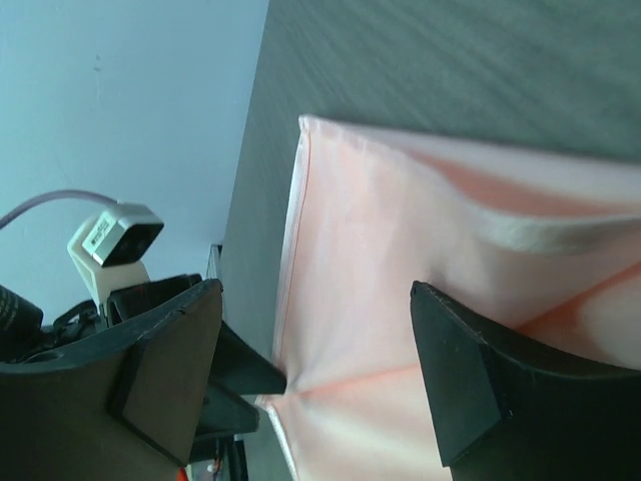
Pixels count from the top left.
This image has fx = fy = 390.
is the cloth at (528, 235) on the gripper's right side Yes
